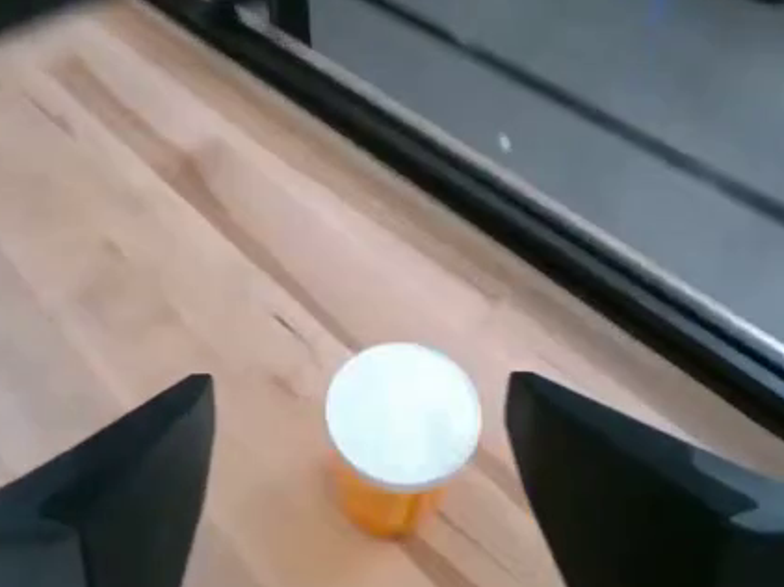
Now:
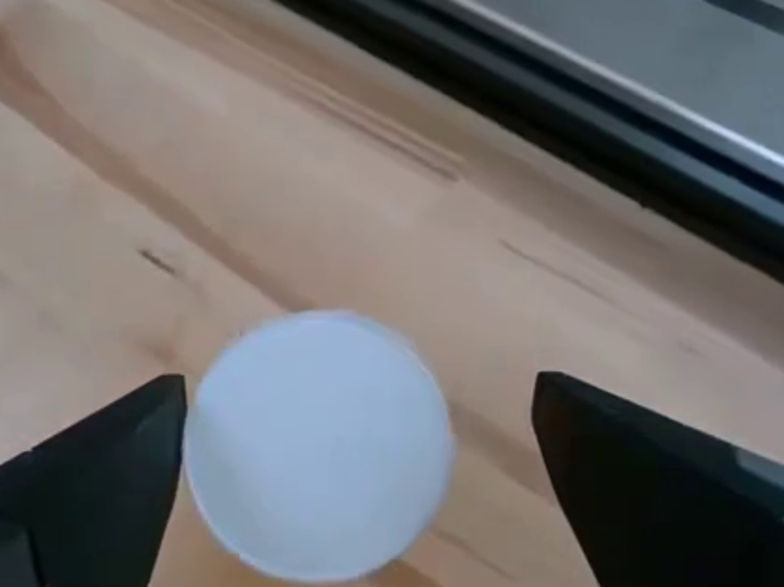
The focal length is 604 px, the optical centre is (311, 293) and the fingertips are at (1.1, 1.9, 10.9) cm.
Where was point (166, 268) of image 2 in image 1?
[289, 328]
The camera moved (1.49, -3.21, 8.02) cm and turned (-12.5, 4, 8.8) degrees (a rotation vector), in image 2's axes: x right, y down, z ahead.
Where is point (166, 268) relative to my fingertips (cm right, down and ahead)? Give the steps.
In image 1: (289, 328)
Lens distortion: small
Without the rotation = (289, 328) rotated by (12.5, -4, -8.8) degrees = (242, 202)
Shift in x = 242 - 166 = 76 px
Pixels from centre = 242 - 311 = -69 px
Depth = (focal length * move right - pixels from centre * move ahead) / shift = (604 * 1.49 - (-69) * 8.02) / 76 = (899.96 - (-553.38)) / 76 = 1453.34 / 76 = 19.1 cm
Right of the camera = (x - centre x) * depth / focal length = (166 - 311) * 19.1 / 604 = -4.6 cm
Down from the camera = (y - centre y) * depth / focal length = (268 - 293) * 19.1 / 604 = -0.8 cm
Offset = (right, down, depth) - fingertips = (-4.6, -0.8, 19.1) - (1.1, 1.9, 10.9) = (-5.7, -2.7, 8.2) cm
Between the fingers? no
